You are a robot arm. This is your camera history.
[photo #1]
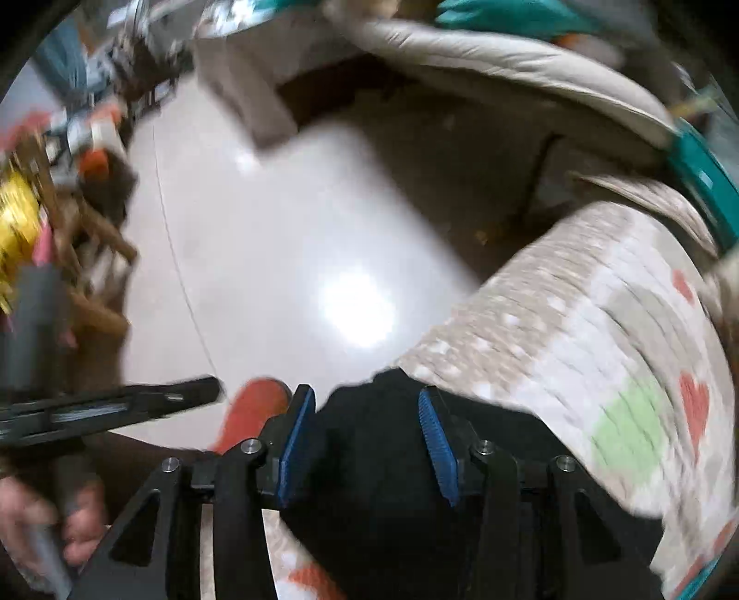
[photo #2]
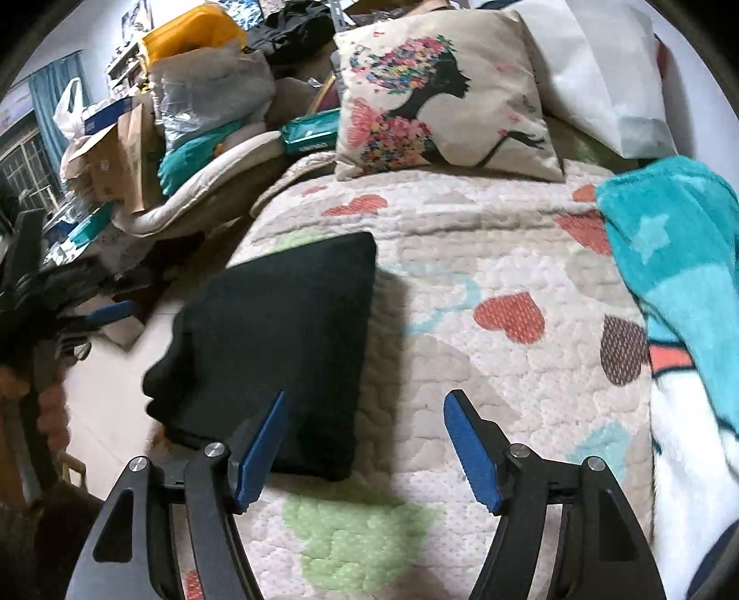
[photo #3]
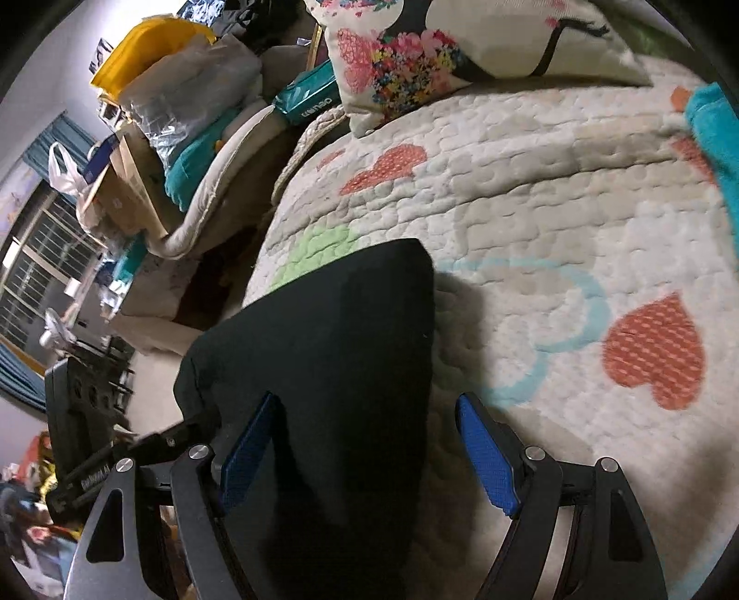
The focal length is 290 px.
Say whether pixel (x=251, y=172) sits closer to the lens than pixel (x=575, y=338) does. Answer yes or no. No.
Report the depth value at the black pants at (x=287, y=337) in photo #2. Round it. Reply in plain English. 17 cm, roughly.
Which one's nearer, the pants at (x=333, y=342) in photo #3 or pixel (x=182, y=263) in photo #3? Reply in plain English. Should be the pants at (x=333, y=342) in photo #3.
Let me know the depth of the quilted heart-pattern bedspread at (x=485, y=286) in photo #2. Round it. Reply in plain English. It's 25 cm away.
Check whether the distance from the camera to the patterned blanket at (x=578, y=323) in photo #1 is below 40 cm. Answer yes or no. Yes.
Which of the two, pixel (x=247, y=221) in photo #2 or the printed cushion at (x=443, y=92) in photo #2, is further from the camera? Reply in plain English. That's pixel (x=247, y=221) in photo #2.
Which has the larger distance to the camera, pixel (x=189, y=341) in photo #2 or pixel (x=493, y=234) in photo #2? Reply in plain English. pixel (x=493, y=234) in photo #2
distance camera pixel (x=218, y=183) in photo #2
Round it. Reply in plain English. Somewhere near 49 cm.
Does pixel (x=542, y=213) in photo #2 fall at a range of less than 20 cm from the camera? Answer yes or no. No.
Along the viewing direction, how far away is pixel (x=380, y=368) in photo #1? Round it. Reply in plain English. Approximately 53 cm.
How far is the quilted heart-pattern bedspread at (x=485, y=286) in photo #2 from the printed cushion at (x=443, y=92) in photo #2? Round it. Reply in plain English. Estimated: 31 cm.
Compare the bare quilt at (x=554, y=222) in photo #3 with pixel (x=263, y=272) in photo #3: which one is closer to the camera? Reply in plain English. The bare quilt at (x=554, y=222) in photo #3, I think.
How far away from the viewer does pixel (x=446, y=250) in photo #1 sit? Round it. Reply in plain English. Roughly 59 cm.
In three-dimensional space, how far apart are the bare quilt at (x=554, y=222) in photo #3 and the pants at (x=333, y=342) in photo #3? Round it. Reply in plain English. Estimated: 14 cm.
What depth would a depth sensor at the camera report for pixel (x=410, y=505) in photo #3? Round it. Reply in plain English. I'd say 10 cm.
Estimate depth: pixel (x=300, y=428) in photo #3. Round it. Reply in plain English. Somewhere near 11 cm.
